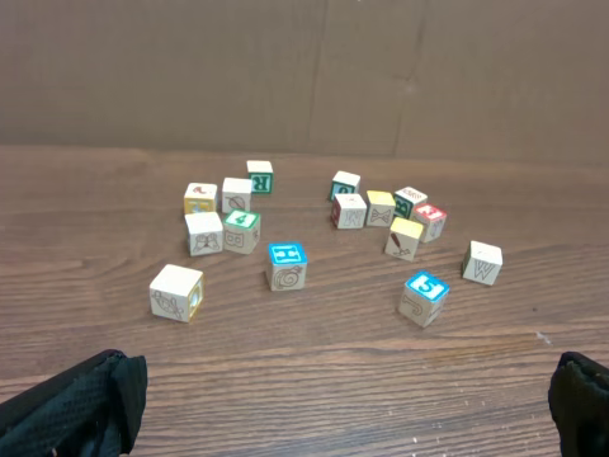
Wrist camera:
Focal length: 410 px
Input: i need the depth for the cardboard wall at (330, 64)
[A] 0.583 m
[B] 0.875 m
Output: A
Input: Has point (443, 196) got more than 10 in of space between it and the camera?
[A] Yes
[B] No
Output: A
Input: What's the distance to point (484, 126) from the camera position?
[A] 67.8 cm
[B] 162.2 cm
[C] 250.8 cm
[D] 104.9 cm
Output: A
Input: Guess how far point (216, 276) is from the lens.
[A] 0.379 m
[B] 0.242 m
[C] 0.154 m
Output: A
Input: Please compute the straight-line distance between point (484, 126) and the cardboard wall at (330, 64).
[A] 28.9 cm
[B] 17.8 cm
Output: A
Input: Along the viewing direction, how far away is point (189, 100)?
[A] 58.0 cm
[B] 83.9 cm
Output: A
